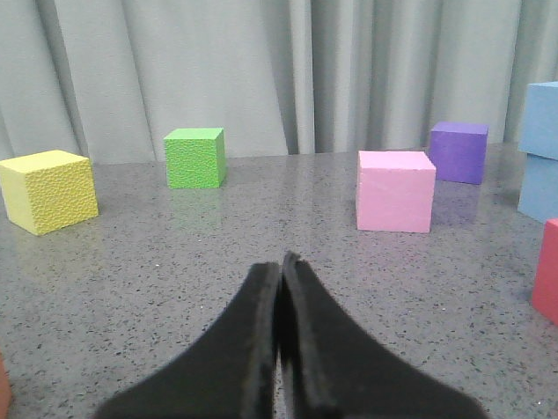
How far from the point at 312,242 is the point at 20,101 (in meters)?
0.451

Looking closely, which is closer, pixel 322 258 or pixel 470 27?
pixel 322 258

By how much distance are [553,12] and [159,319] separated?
0.700 meters

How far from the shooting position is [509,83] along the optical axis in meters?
0.667

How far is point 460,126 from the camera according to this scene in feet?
1.722

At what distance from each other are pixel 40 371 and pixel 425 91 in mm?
639

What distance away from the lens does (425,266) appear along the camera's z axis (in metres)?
0.330

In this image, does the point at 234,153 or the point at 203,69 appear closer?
the point at 203,69

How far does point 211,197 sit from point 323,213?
0.429 ft

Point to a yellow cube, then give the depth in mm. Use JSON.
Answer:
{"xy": [49, 190], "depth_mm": 393}

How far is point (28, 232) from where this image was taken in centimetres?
40.3

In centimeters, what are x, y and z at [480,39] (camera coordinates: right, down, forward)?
(30.3, -25.7, 64.4)

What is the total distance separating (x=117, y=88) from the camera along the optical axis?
584 mm

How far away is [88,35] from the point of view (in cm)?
55.0

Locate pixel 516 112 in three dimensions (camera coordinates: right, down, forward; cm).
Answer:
(38.5, -15.8, 69.9)

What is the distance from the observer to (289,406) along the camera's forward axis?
100mm

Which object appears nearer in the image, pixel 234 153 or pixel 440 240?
pixel 440 240

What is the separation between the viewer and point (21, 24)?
53.6 centimetres
